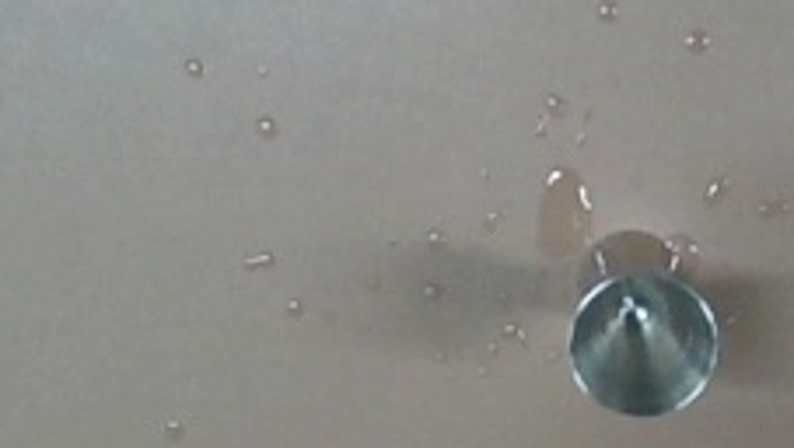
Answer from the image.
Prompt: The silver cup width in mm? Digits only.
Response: 48

